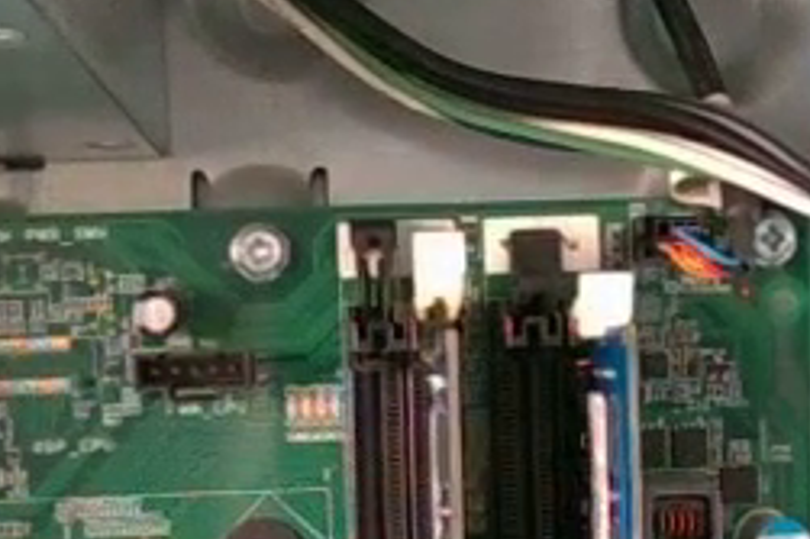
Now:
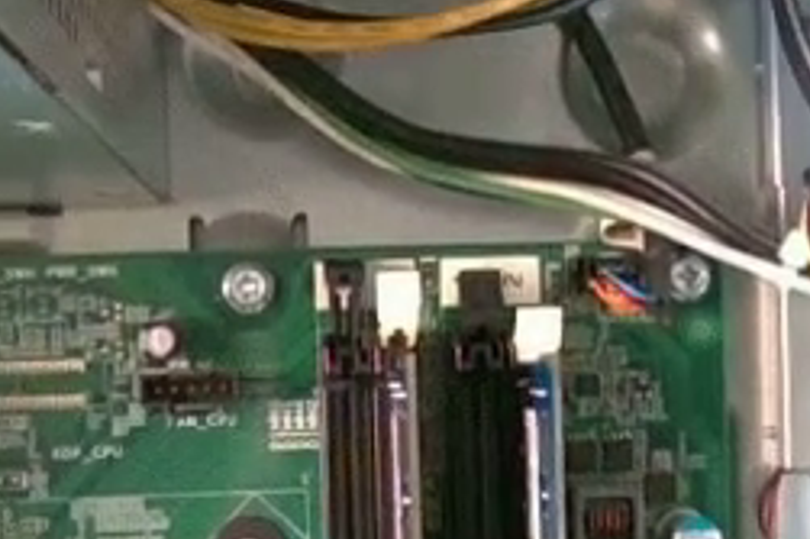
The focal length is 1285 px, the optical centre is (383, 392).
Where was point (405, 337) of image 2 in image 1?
[445, 308]
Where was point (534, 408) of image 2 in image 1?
[600, 391]
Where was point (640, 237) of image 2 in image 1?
[717, 192]
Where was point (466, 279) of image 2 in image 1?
[518, 240]
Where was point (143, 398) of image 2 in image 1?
[138, 382]
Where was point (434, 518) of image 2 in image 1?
[476, 519]
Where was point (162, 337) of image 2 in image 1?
[161, 310]
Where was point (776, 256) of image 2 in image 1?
out of view
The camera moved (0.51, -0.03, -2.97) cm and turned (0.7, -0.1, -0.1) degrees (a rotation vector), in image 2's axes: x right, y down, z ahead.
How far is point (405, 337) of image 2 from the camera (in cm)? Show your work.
Same point in image 1: (445, 308)
Lens distortion: small
Corrected for the turn = (445, 308) rotated by (-0.7, 0.1, 0.1) degrees = (447, 324)
Parallax in x = 447 - 405 = 42 px
Pixels from centre = 447 - 383 = 64 px
Depth = (focal length · move right - pixels from centre · move ahead) / parallax = (1285 · 0.51 - 64 · (-2.97)) / 42 = (655.35 - (-190.08)) / 42 = 845.43 / 42 = 20.1 cm
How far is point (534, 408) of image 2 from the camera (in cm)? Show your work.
Same point in image 1: (600, 391)
Lens distortion: small
Corrected for the turn = (600, 391) rotated by (-0.7, 0.1, 0.1) degrees = (602, 407)
Parallax in x = 602 - 534 = 68 px
Pixels from centre = 602 - 383 = 219 px
Depth = (focal length · move right - pixels from centre · move ahead) / parallax = (1285 · 0.51 - 219 · (-2.97)) / 68 = (655.35 - (-650.43)) / 68 = 1305.78 / 68 = 19.2 cm
